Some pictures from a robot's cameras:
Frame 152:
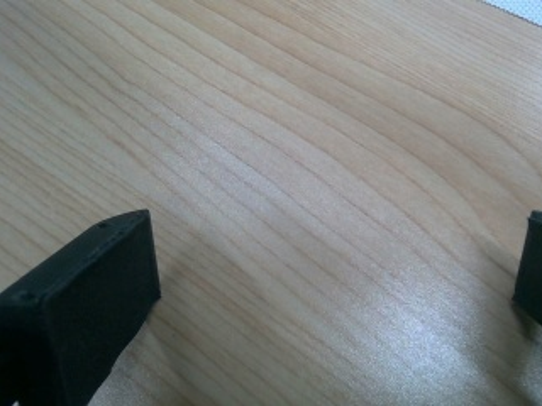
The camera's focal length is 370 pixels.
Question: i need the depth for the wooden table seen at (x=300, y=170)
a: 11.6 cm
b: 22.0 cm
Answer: a

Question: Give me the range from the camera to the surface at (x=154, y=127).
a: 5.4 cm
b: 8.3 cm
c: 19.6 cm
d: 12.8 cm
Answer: d

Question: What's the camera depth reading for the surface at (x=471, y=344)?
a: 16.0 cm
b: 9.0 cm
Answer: b

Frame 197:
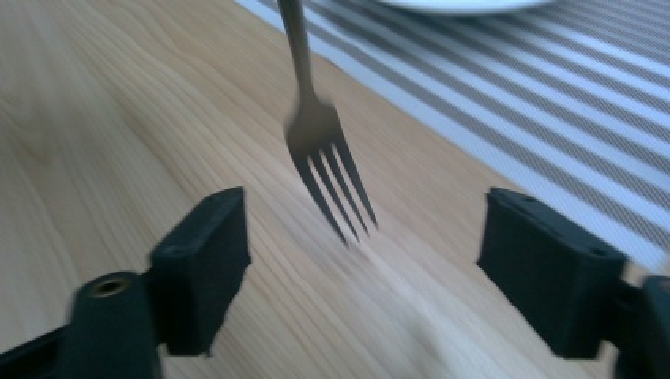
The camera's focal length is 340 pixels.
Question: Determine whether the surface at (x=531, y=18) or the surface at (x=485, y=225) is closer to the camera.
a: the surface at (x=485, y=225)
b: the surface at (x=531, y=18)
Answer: a

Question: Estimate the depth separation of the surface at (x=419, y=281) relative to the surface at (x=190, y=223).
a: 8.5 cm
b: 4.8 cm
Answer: a

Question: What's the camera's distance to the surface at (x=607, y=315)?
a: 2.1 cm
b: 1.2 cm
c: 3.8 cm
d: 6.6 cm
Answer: d

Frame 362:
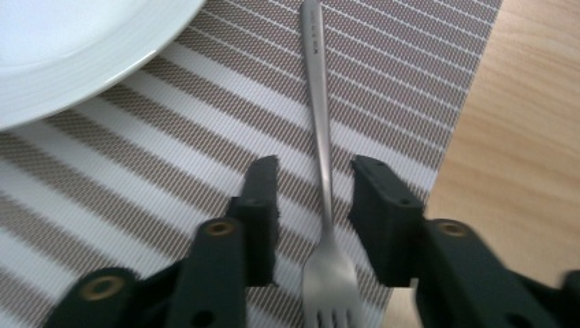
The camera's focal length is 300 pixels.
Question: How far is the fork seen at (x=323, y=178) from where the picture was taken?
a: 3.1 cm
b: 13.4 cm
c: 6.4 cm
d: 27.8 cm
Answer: b

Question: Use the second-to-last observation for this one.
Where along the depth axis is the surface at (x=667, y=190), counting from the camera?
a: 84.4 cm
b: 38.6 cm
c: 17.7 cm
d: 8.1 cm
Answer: c

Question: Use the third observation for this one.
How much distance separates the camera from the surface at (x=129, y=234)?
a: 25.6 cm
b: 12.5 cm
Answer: b

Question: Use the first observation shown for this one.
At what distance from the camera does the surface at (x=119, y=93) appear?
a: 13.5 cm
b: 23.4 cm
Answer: a

